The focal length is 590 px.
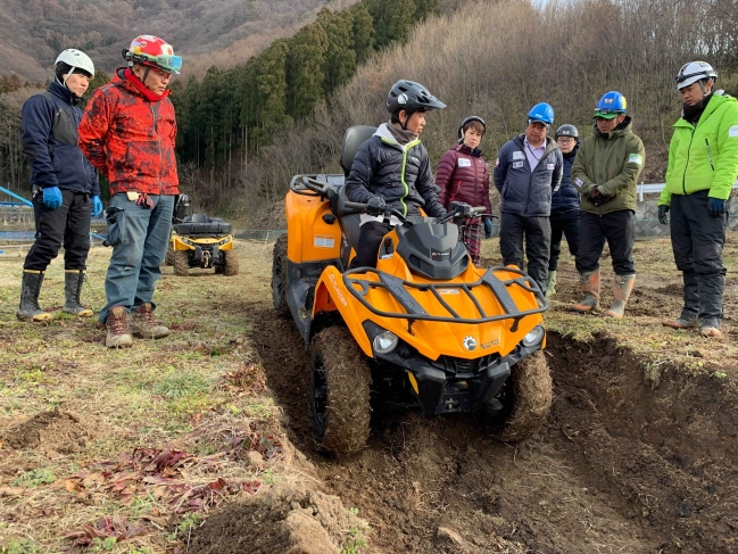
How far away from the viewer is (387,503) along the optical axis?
2889mm

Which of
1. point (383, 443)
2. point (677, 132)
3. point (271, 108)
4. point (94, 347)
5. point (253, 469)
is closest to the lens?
point (253, 469)

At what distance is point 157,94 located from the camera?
14.4 feet

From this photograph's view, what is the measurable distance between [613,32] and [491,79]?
6111mm

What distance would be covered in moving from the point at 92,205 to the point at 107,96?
1544 mm

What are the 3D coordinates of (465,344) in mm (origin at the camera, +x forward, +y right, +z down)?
(2836, 467, 324)

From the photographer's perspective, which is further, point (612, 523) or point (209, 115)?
point (209, 115)

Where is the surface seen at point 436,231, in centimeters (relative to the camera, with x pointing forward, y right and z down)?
(336, 38, -26)

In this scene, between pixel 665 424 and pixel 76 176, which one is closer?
pixel 665 424

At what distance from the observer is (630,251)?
5.47 metres

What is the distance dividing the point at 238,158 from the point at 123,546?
4410cm

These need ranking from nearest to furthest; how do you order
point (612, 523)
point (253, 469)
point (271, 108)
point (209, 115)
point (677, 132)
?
point (253, 469)
point (612, 523)
point (677, 132)
point (271, 108)
point (209, 115)

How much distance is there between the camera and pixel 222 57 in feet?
206

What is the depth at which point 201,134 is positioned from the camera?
46.2 metres

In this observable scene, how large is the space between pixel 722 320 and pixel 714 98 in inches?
72.9

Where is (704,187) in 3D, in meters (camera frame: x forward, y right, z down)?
(4.64, 2.65, -0.71)

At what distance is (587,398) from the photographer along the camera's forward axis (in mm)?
3982

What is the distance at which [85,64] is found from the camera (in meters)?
5.11

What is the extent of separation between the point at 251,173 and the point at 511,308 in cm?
3769

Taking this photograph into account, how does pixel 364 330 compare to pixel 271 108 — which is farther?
pixel 271 108

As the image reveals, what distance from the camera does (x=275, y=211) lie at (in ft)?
112

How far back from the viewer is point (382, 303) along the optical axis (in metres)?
3.00

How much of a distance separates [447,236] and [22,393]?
2.47 metres
